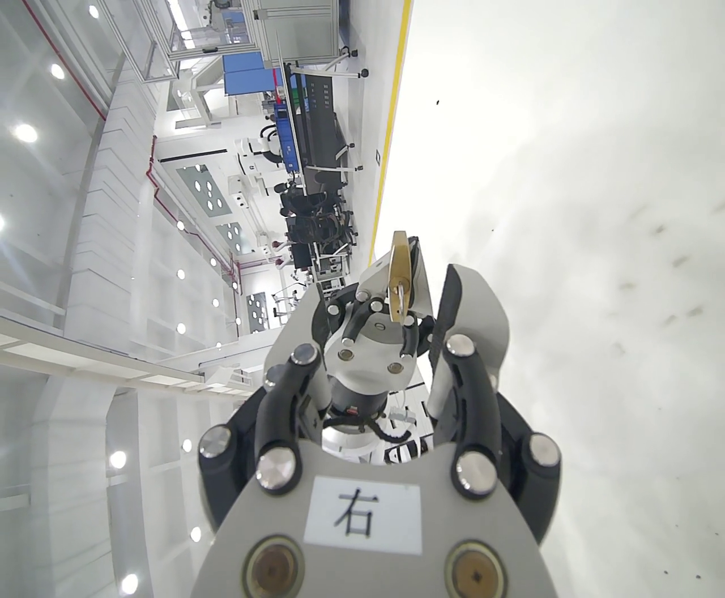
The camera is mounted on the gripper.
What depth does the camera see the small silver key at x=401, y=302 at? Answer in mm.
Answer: 161 mm
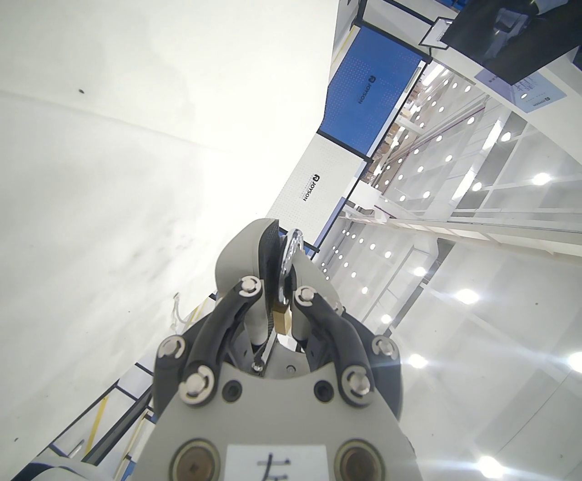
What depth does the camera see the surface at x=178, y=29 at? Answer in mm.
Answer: 96 mm
